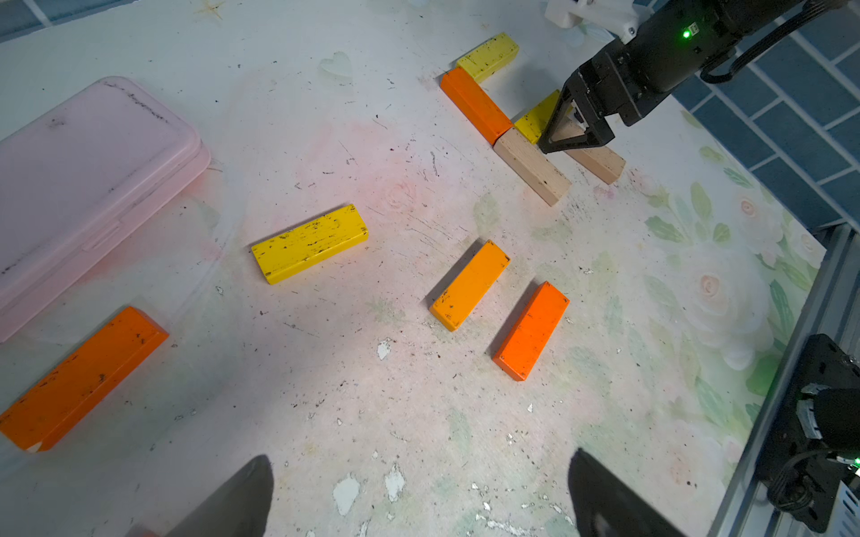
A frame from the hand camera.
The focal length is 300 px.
Q1. What's the fingertip-to-target distance if the target is the orange block at [518, 355], in inches?
A1. 7.1 inches.

Q2. So is the orange bar at [461, 88] left of the fingers, or right of them?
A2. Right.

Q3. The pink case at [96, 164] sideways from the fingers: how far, in inches?
A3. Left 9.0 inches.

Q4. Along the gripper's pointing direction, would the orange bar at [461, 88] lie beyond a 8.6 inches advance? Answer yes or no.
A4. Yes.

Q5. Given the gripper's current pointing direction, how far ahead of the fingertips is the pink case, in inches?
A5. 6.5 inches.

